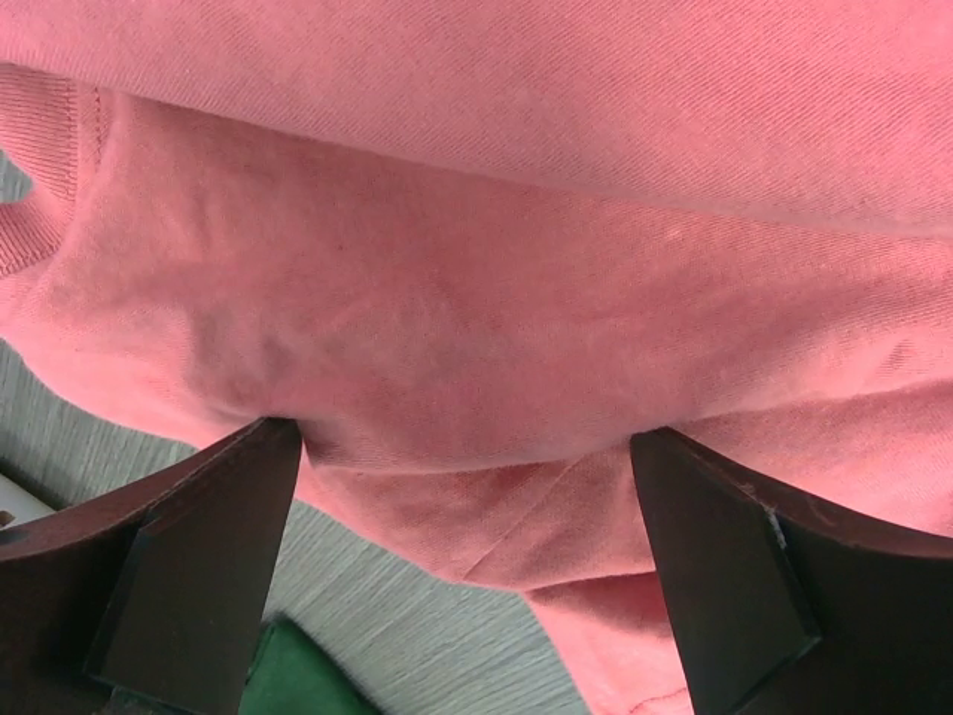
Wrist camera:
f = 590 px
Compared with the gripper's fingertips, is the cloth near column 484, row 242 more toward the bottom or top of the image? Top
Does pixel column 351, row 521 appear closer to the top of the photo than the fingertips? No
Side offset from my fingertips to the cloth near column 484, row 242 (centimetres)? Right 0.5 cm
